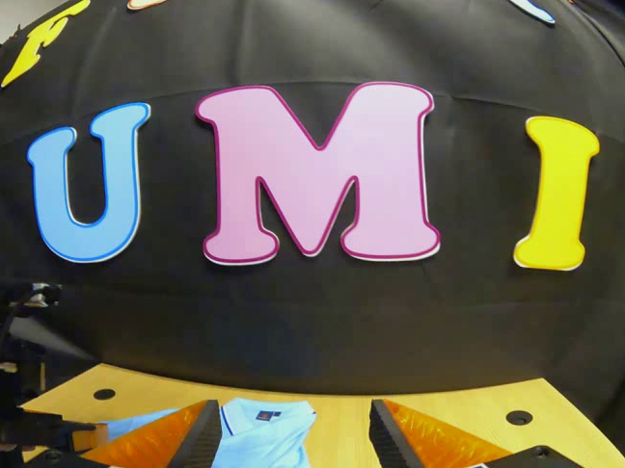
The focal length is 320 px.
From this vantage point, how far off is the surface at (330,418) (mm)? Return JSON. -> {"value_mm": 463}
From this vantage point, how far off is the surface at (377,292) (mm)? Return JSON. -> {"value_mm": 485}
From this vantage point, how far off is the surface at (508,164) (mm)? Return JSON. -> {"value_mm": 430}
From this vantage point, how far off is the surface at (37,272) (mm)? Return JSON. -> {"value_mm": 440}
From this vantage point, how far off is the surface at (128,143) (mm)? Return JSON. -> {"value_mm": 463}
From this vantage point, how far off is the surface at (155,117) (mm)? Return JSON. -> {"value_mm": 463}
